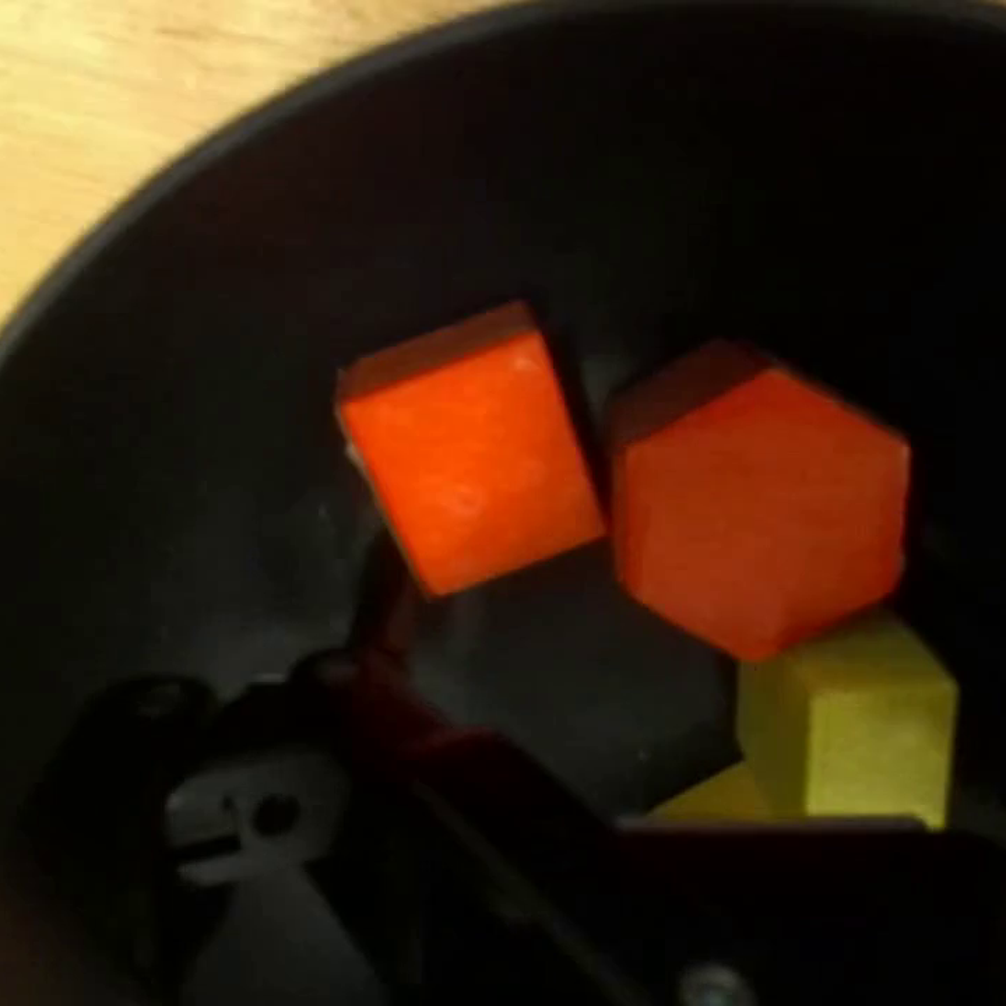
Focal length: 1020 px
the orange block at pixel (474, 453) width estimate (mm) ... 28
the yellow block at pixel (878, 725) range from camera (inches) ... 5.2
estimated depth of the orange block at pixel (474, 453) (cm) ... 13.5
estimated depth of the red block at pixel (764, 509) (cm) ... 13.2
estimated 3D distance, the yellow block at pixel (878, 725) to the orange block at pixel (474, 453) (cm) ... 6.3
